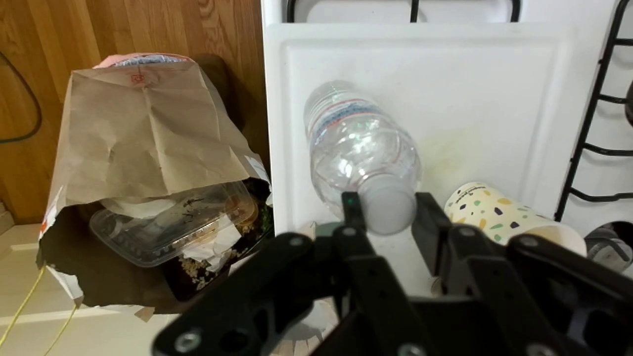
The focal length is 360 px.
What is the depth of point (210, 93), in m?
0.67
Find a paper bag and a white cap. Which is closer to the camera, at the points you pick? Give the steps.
Paper bag: pixel (152, 145), depth ≈ 51.1 cm
White cap: pixel (387, 198), depth ≈ 16.0 cm
Comparison: 16.0 < 51.1
Closer to the camera: white cap
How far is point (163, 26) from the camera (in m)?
1.20
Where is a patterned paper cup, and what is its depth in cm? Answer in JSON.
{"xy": [477, 206], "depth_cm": 34.0}
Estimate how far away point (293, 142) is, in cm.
35.3
